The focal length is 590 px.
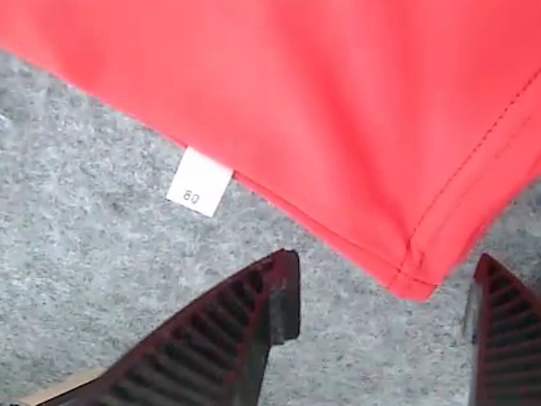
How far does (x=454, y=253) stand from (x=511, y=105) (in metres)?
0.052

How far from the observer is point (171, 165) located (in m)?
0.200

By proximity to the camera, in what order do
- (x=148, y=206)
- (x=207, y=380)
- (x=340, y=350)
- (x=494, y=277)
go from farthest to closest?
(x=340, y=350) → (x=148, y=206) → (x=494, y=277) → (x=207, y=380)

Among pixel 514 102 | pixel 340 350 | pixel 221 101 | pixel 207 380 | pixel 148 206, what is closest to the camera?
pixel 207 380

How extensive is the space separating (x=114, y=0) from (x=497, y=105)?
11.0cm

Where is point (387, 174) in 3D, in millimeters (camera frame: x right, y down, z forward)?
(36, -9, 177)

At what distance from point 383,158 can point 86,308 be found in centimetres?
14.0

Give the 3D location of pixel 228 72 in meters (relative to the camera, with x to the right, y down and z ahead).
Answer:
(-0.012, -0.038, 0.172)

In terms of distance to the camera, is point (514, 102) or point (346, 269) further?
point (346, 269)

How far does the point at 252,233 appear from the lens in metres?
0.211

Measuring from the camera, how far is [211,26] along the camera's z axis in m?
0.166

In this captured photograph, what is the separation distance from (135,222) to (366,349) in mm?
102

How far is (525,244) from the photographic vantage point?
0.193 meters

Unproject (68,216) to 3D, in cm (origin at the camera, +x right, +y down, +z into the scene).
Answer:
(-7.1, 0.4, 22.1)

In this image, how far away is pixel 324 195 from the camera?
0.182m

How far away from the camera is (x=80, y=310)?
249 mm

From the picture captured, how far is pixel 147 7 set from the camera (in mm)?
167

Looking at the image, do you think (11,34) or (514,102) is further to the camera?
(11,34)

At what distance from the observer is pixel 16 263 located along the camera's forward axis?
239 mm

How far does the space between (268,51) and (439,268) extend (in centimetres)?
8.6

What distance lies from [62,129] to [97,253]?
5.2 centimetres

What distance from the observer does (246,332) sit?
10.7cm
